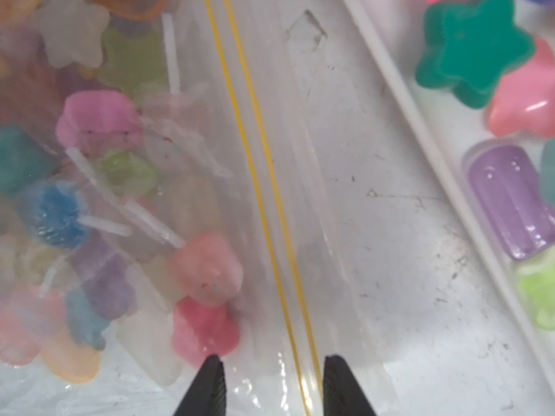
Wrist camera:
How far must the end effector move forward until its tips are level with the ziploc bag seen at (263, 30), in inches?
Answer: about 1.7 inches
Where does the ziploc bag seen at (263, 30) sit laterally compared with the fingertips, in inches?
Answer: left by 0.2 inches
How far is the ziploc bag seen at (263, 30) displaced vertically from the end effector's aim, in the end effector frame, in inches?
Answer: up by 3.1 inches
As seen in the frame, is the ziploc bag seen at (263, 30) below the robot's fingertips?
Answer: no
